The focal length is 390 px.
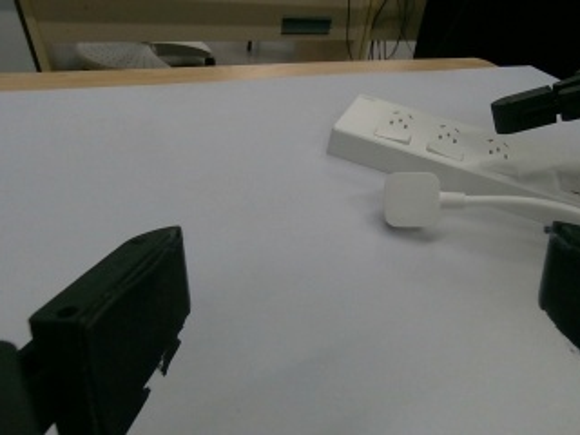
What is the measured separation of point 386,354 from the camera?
0.19 meters

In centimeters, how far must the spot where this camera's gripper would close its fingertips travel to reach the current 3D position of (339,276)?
12.1

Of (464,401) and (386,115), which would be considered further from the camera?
(386,115)

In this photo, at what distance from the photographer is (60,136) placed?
0.31m

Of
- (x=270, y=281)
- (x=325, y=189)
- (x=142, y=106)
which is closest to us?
(x=270, y=281)

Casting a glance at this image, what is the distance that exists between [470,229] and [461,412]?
0.14m

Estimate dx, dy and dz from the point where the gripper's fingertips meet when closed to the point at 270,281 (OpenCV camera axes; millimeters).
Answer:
(-29, 29, 110)

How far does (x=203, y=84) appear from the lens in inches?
16.47

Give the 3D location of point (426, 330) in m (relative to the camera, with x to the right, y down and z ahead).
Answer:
(0.073, 0.061, 0.205)

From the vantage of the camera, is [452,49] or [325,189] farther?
[452,49]

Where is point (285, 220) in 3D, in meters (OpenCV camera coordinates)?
(-0.003, 0.002, 0.264)

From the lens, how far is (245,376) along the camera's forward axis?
17.9 cm

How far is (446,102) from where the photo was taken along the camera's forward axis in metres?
0.46

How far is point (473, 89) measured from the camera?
50.7 cm

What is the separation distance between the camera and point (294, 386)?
177mm

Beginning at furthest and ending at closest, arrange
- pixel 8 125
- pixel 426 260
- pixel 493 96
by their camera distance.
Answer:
pixel 493 96, pixel 8 125, pixel 426 260

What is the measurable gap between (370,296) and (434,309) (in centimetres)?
3.7

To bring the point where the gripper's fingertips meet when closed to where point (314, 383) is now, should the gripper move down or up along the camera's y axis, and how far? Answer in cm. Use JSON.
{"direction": "down", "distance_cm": 6.8}

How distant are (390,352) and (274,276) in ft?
0.25

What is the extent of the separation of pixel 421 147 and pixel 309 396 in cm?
21.7

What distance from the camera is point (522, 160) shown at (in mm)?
314

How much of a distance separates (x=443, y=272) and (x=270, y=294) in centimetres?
10.9

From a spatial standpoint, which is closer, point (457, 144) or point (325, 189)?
point (325, 189)

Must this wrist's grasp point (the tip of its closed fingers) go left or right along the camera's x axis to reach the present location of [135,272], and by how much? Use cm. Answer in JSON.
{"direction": "left", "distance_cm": 4.7}

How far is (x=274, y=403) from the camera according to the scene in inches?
6.71

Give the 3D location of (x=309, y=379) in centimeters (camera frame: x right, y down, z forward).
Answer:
(0.9, 7.4, 18.0)

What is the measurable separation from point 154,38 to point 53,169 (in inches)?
50.46
